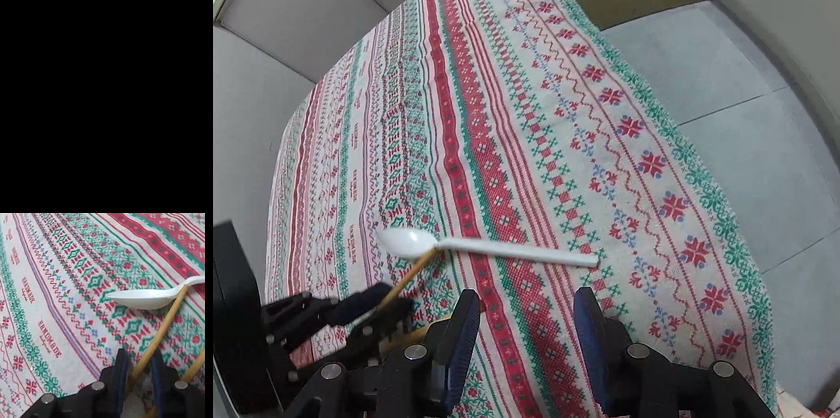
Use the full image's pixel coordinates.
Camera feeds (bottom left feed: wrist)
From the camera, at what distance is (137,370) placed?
0.119 meters

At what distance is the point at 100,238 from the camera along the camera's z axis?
0.546 ft

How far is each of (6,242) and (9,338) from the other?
16.1cm

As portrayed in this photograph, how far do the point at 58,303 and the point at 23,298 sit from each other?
5.3 cm

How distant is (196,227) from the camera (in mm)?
138

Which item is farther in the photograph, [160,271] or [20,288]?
[20,288]

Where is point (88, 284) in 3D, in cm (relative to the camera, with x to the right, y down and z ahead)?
(-1.4, -2.9, 15.4)

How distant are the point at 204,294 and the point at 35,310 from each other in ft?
0.548

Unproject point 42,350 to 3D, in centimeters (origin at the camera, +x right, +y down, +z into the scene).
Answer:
(-6.0, 3.3, 15.1)

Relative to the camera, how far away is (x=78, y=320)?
148mm

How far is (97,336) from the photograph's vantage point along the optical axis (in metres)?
0.139

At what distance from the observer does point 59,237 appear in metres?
0.186

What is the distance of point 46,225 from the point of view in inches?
7.95

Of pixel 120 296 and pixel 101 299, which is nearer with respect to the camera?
pixel 120 296

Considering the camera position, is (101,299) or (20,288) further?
(20,288)

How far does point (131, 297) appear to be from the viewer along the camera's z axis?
0.370 ft

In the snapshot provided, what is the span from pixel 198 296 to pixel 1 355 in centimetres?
21.9
